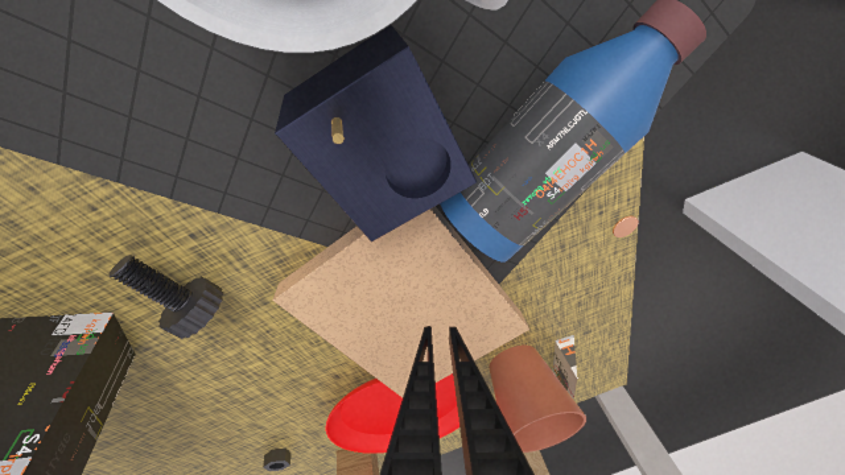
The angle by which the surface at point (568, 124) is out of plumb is 44 deg.
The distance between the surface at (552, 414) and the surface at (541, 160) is 248 mm.
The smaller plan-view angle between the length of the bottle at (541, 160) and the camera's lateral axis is 50 deg.
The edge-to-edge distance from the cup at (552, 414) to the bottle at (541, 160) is 177 mm.
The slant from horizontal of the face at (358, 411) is 0 deg.
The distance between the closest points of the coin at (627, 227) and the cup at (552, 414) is 151 mm.
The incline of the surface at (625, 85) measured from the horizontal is 43 deg.
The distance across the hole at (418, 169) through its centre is 32 mm.
